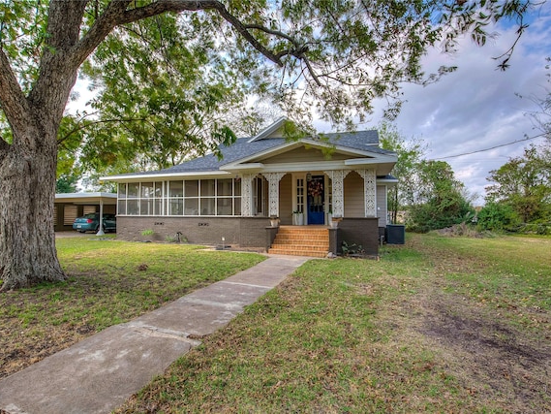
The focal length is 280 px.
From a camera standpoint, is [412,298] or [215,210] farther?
[215,210]

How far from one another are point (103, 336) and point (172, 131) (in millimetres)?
4443

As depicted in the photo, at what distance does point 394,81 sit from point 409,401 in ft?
17.2

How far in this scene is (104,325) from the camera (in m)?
3.48

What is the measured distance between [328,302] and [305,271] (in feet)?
7.50

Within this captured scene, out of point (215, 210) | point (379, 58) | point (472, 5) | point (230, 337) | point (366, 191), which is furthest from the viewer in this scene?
point (215, 210)

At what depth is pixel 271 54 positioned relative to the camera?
611 cm

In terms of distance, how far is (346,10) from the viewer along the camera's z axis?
524cm

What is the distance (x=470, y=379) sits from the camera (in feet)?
8.32

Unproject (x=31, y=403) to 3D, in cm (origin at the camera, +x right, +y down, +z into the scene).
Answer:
(-180, 145, 203)

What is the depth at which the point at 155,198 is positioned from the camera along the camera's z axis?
44.9 ft

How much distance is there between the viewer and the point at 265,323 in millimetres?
3658

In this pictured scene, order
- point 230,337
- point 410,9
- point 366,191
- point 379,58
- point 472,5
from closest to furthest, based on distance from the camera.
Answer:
1. point 230,337
2. point 472,5
3. point 410,9
4. point 379,58
5. point 366,191

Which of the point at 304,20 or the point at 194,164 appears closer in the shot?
the point at 304,20

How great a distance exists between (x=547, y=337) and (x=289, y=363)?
10.4 feet

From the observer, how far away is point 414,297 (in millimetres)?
5006

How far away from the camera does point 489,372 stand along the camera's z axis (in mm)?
2653

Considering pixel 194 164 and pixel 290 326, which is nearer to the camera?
pixel 290 326

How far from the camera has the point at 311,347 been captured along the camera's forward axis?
118 inches

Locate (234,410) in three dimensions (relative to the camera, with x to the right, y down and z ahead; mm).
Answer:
(-295, 1465, 2032)

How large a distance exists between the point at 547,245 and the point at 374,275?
37.3ft

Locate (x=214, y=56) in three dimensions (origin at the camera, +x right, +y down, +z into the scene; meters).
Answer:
(-1.53, -3.75, 7.03)

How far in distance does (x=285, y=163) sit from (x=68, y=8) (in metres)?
7.07
